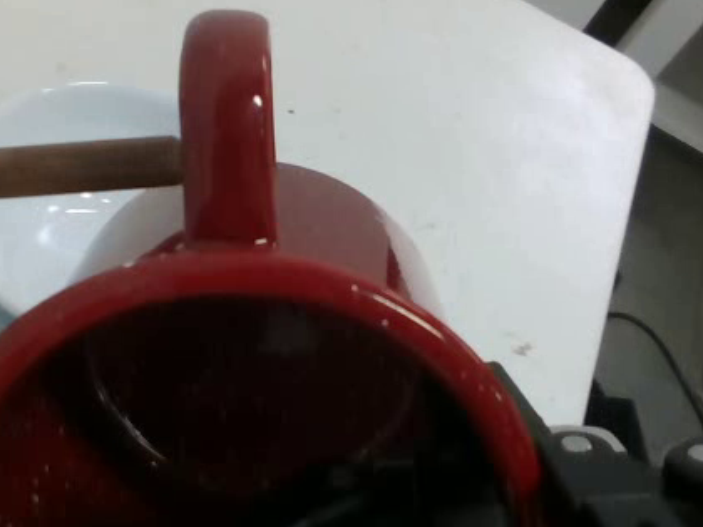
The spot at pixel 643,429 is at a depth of 1.458 m.
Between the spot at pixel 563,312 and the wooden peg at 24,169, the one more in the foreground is the wooden peg at 24,169.
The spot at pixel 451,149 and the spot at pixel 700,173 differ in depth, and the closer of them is the spot at pixel 451,149.
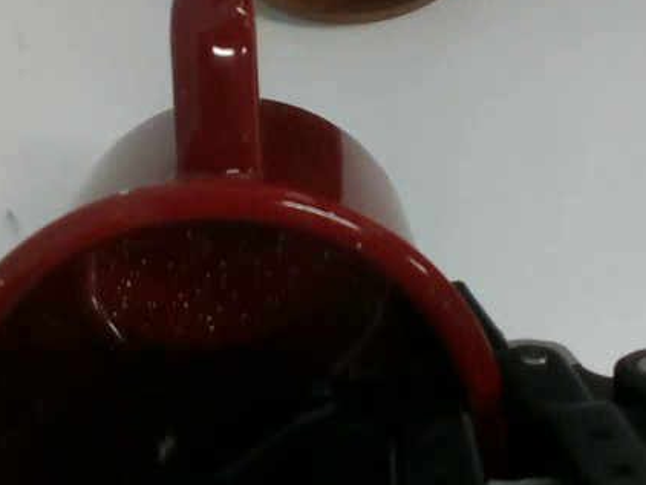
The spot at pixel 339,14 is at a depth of 0.357 m.
